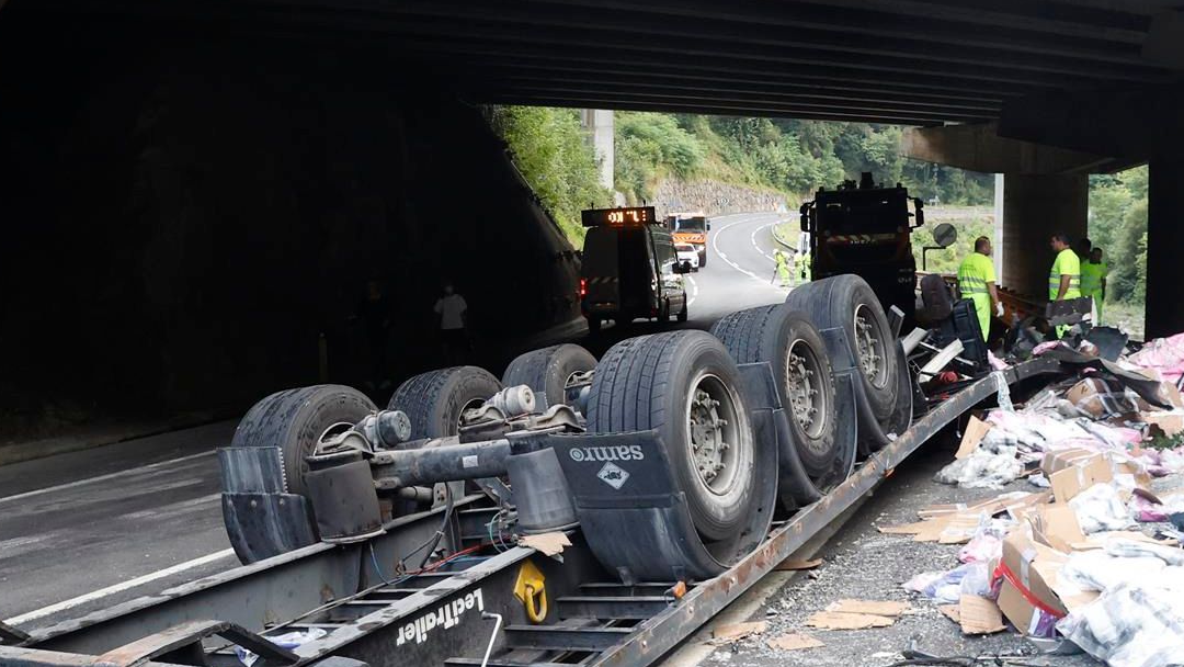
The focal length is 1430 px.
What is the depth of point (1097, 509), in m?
7.65
